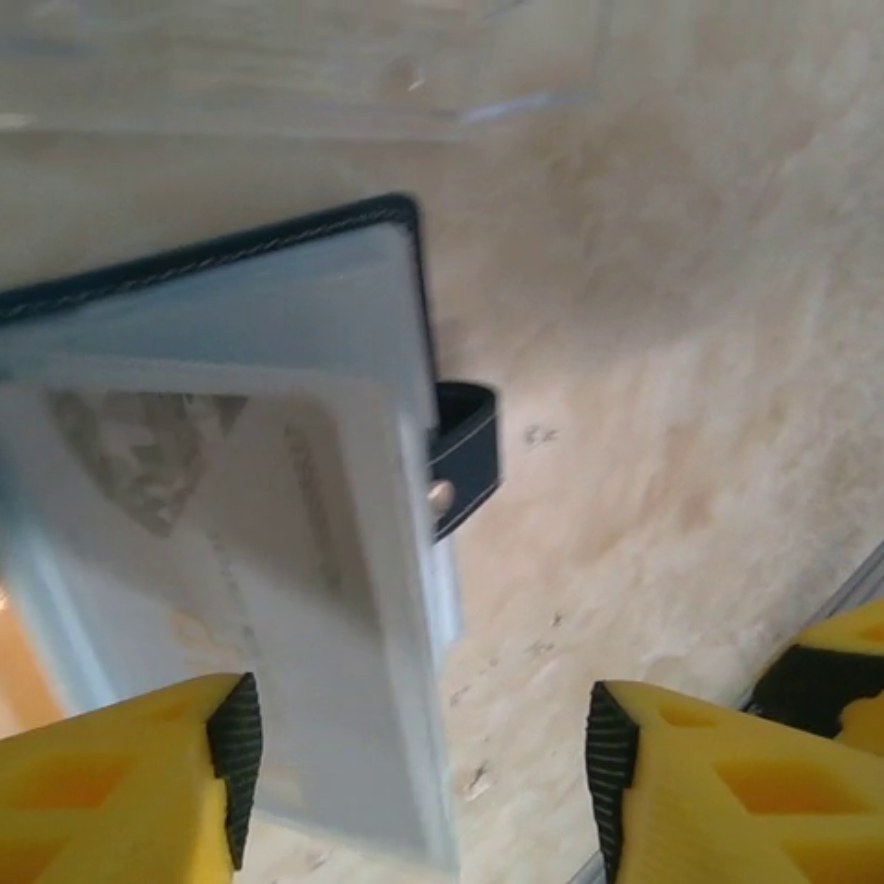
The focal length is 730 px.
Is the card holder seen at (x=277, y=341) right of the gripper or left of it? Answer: Left.
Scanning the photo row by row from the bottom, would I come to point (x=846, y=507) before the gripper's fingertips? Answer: No.
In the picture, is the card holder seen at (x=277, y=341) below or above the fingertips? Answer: Above.
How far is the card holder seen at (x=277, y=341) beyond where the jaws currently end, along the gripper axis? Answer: 5 cm.
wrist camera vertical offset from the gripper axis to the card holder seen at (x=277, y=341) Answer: Up 3 cm.
